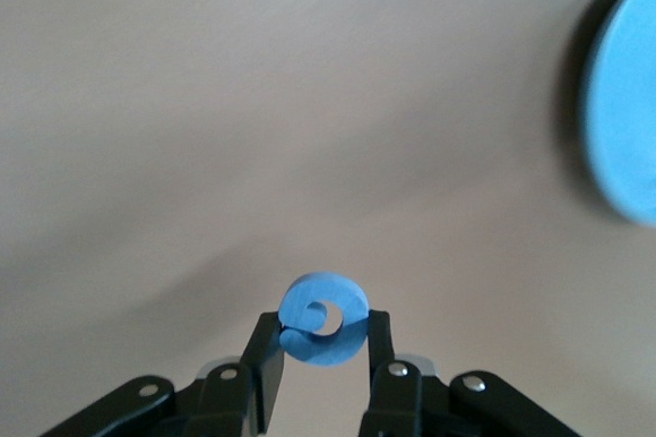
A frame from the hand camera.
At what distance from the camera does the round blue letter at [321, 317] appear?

Approximately 14.9 centimeters.

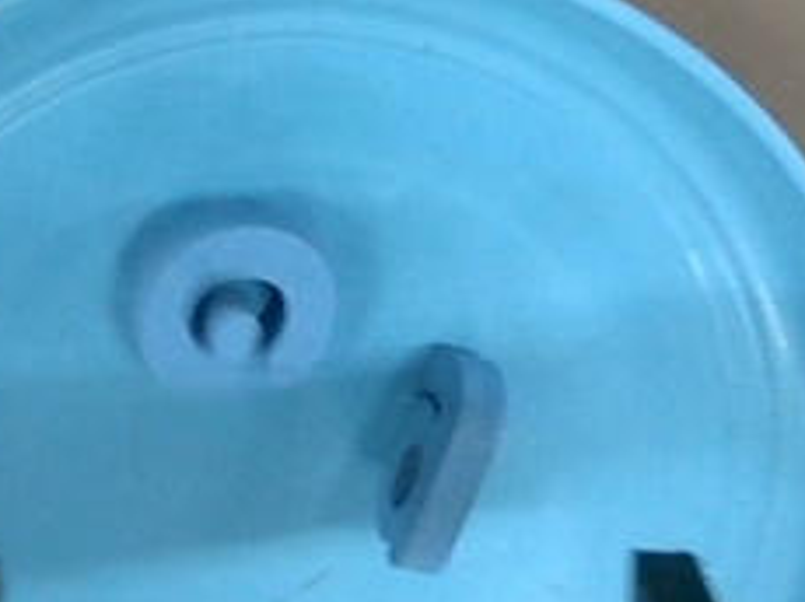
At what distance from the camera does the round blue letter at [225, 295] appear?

Approximately 21.7 centimeters.

